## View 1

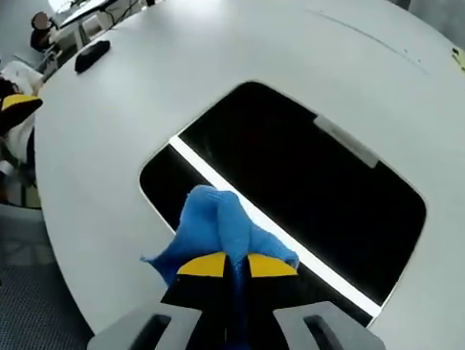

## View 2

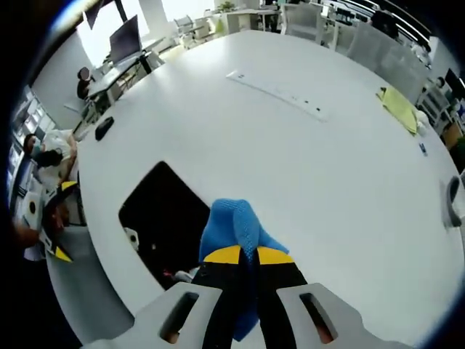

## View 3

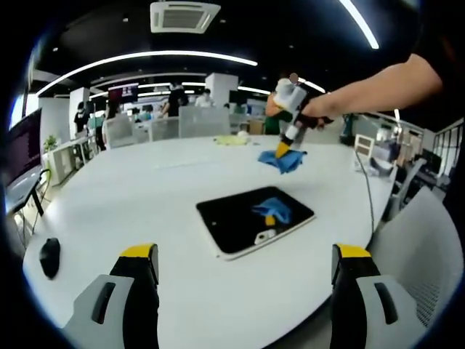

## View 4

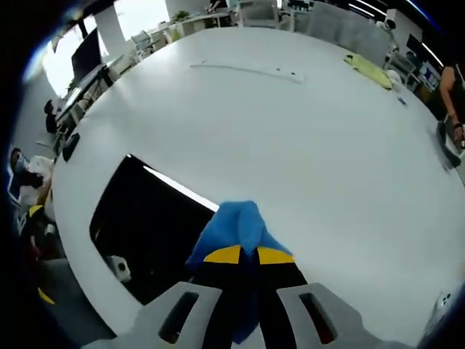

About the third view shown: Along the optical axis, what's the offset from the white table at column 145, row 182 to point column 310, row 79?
Point column 310, row 79 is farther by 3.788 meters.
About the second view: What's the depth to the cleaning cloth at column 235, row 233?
It's about 0.114 meters away.
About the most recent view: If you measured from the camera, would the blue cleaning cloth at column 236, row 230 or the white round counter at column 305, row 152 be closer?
The blue cleaning cloth is closest.
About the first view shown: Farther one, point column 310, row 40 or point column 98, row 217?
It's point column 310, row 40.
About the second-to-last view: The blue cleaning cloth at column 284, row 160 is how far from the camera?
It's roughly 0.375 meters from the lens.
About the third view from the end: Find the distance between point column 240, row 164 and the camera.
The camera is 0.255 meters from point column 240, row 164.
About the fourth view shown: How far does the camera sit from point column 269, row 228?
Close to 0.146 meters.
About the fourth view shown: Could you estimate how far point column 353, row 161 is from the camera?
0.170 meters, roughly.
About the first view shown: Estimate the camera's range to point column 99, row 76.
Around 0.271 meters.
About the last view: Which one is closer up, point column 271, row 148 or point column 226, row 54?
The closer one is point column 271, row 148.
